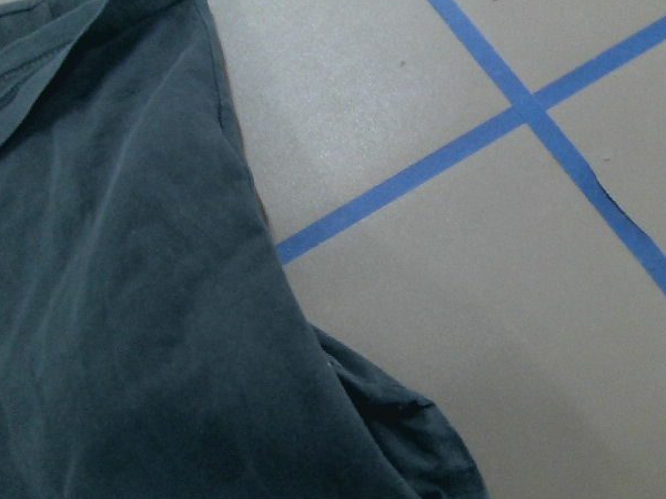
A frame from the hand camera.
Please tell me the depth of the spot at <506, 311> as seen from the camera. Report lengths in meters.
0.21 meters
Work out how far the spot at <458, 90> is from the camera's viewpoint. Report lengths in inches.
9 inches
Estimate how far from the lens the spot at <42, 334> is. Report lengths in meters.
0.21 meters
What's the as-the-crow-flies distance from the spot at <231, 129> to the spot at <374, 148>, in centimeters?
7 centimeters
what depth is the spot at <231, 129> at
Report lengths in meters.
0.23 meters
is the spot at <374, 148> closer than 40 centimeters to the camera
yes
